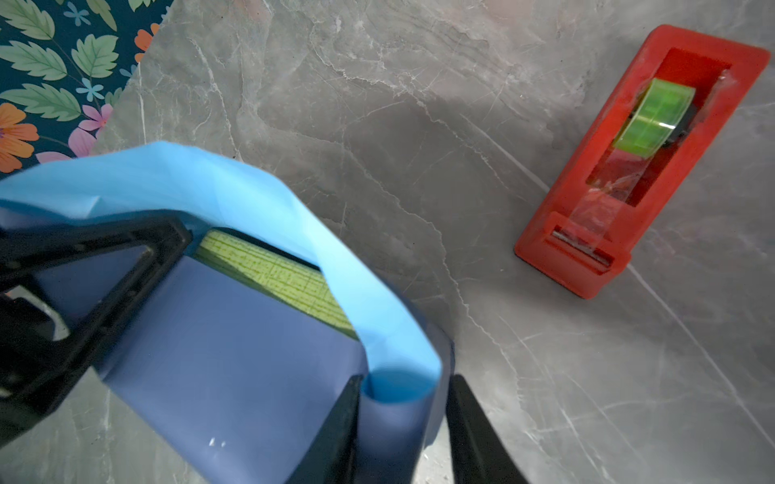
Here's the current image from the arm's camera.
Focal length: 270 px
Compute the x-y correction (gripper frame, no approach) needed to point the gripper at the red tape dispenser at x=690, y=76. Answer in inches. right by 6.9 inches / up by 3.7 inches
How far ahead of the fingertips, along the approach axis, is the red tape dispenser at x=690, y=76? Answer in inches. roughly 4.8 inches
